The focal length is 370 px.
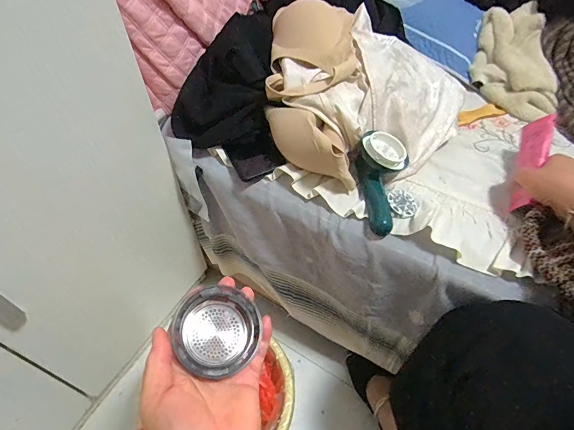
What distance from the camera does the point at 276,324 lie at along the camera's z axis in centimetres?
83.4

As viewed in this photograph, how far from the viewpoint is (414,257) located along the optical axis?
496 millimetres

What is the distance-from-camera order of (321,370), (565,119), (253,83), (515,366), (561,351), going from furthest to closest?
(321,370) → (565,119) → (253,83) → (515,366) → (561,351)

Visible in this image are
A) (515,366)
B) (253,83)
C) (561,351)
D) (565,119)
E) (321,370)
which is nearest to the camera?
(561,351)

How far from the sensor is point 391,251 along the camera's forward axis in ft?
1.66

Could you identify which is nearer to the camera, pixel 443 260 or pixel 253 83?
pixel 443 260

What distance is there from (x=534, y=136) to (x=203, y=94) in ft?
1.69

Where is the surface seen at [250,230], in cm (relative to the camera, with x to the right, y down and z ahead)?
(-6.2, 2.6, 62.1)

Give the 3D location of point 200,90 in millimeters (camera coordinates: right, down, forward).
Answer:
(-143, -206, 599)

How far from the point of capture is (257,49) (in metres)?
0.63

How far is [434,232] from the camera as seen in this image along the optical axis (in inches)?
18.69

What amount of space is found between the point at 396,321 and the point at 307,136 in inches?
12.71

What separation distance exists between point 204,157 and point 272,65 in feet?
0.64

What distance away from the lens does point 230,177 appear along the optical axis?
588mm

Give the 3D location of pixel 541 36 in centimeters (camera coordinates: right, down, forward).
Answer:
(52.9, -37.3, 77.5)

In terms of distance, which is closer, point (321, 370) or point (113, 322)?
point (113, 322)

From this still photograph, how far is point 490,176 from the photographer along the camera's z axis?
58.3 centimetres

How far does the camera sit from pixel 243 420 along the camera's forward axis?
28.1 centimetres

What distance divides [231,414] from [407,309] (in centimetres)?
35.5

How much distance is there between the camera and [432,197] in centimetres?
53.9

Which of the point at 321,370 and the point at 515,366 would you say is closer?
the point at 515,366

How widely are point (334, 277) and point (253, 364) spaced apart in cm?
30.8

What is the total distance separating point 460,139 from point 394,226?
23.8cm
